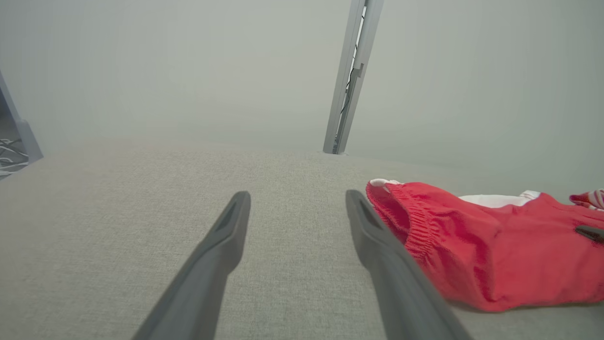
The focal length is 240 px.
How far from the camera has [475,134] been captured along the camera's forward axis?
2.226 feet

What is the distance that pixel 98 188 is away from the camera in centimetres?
26.8

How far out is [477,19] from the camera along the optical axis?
1.746 feet

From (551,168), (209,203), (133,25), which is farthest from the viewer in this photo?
(551,168)

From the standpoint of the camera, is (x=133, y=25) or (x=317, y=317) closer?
(x=317, y=317)

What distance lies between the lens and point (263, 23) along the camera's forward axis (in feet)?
1.754

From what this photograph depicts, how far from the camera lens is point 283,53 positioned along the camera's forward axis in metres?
0.568

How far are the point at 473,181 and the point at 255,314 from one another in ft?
1.329

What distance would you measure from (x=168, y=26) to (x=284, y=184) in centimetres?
49.9

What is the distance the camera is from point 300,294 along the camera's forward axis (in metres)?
0.187

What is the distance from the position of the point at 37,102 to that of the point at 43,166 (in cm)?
52.9

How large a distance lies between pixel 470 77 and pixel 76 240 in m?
0.799

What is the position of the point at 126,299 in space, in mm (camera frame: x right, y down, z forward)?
(-125, 93, 167)

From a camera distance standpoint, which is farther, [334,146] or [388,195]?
[334,146]

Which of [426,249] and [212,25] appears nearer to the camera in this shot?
[426,249]

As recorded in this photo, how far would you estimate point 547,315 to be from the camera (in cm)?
19.7

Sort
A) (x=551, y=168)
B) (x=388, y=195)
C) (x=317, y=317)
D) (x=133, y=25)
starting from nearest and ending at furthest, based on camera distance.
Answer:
(x=317, y=317)
(x=388, y=195)
(x=133, y=25)
(x=551, y=168)

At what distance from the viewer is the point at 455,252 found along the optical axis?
173 mm

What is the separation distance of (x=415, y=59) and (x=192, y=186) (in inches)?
22.98

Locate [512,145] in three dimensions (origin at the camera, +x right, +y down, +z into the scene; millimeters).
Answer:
(621, -72, 694)

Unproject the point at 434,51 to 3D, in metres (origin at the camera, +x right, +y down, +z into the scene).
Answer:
(0.321, -0.288, 0.570)

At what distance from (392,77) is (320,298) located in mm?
578

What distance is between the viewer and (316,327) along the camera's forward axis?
0.169 m
